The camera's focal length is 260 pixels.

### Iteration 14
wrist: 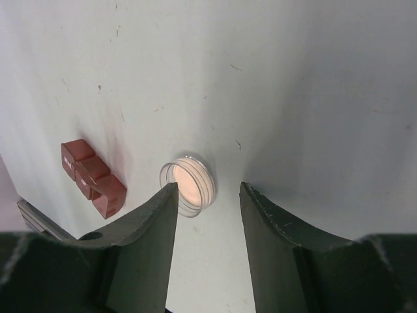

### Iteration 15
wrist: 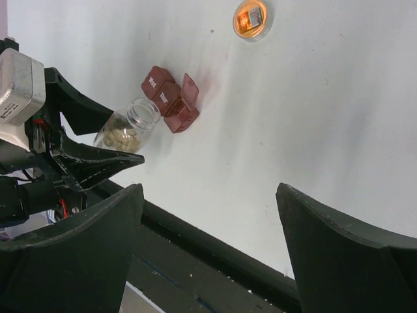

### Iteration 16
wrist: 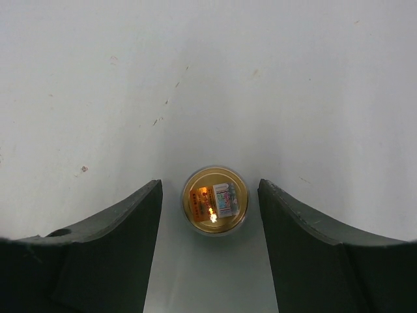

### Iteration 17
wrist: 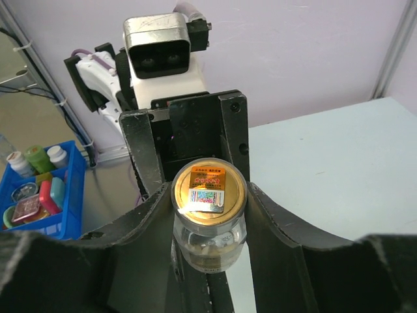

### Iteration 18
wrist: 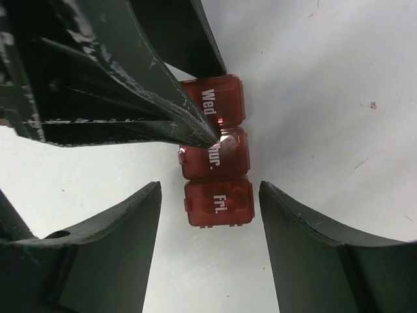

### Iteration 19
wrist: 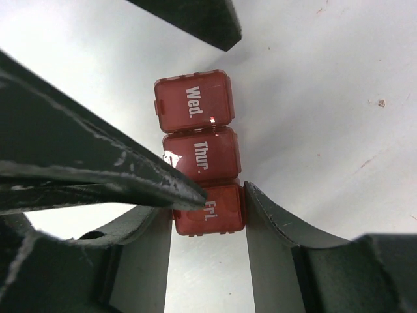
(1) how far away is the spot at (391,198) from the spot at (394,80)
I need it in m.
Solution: 0.071 m
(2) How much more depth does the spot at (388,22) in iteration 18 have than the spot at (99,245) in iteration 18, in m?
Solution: 0.078 m
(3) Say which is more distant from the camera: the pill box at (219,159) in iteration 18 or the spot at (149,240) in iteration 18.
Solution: the pill box at (219,159) in iteration 18
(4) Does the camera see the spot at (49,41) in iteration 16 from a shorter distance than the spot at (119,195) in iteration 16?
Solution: no
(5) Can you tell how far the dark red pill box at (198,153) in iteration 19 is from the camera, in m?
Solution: 0.139 m
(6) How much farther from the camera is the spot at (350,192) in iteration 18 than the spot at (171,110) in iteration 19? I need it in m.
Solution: 0.025 m
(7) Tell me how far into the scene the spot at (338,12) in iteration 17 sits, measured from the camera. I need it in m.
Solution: 0.699 m
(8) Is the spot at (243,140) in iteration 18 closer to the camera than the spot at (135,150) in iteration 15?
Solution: yes
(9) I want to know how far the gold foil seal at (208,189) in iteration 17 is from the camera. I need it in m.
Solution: 0.132 m
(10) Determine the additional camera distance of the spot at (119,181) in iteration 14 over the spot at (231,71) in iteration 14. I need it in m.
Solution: 0.122 m
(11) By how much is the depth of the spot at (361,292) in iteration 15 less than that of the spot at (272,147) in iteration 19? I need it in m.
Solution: 0.096 m
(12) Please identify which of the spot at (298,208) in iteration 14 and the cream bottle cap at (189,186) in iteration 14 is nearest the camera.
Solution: the spot at (298,208) in iteration 14
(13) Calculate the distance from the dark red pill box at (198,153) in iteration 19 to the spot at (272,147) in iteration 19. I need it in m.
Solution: 0.052 m
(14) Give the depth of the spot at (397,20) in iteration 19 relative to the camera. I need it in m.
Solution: 0.145 m
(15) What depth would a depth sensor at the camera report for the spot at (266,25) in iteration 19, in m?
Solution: 0.155 m
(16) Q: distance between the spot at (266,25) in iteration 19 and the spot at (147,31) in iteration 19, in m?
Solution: 0.076 m
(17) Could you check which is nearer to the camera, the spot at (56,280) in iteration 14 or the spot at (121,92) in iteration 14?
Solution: the spot at (56,280) in iteration 14
